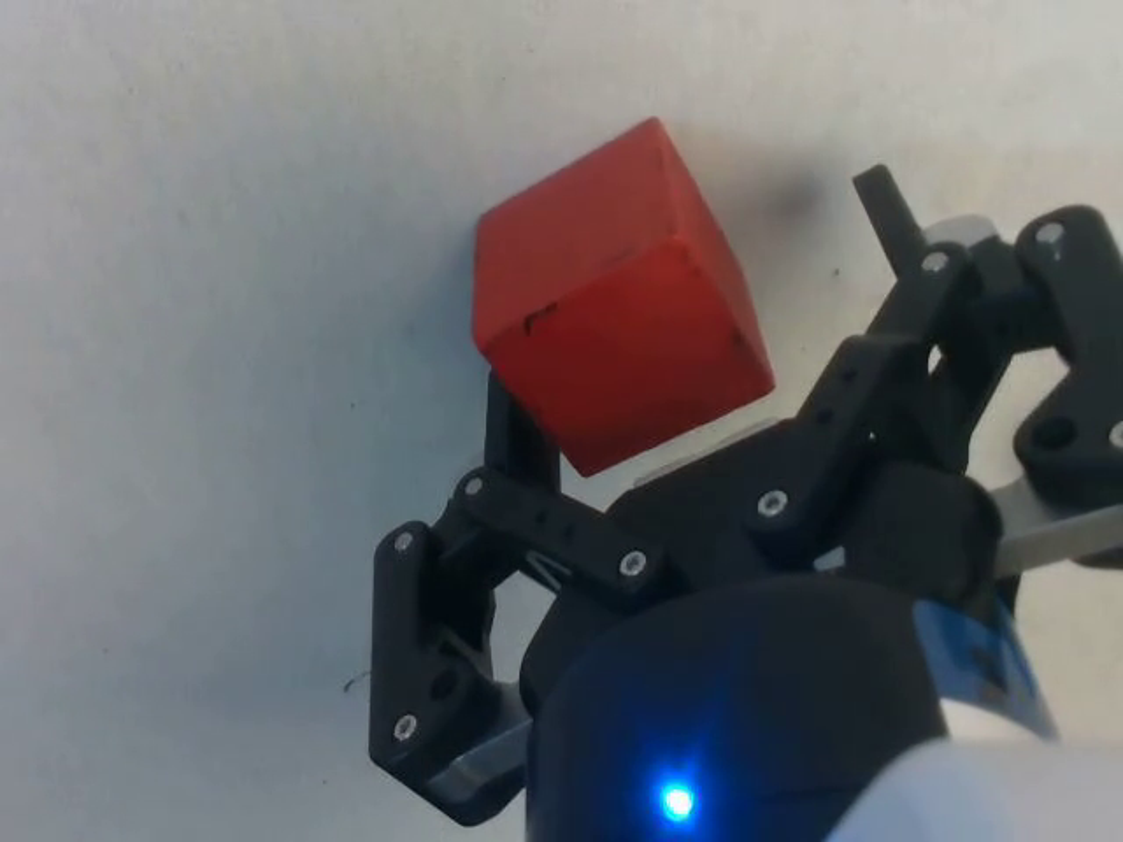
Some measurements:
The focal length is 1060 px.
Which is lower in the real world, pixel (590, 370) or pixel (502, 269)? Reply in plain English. Pixel (502, 269) is lower.
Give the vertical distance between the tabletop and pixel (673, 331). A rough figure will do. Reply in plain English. It's 0.05m up.
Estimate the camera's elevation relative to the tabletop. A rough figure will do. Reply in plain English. The camera is at 0.23m.
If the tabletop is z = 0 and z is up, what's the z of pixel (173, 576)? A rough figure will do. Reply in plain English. It's 0.00m up.
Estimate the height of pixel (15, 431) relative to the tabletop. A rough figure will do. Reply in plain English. It's 0.00m up.
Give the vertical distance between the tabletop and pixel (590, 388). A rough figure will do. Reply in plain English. It's 0.05m up.
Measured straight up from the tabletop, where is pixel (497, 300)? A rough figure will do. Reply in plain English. It's 0.04m up.
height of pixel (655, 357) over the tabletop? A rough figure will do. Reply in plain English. Its height is 0.05m.
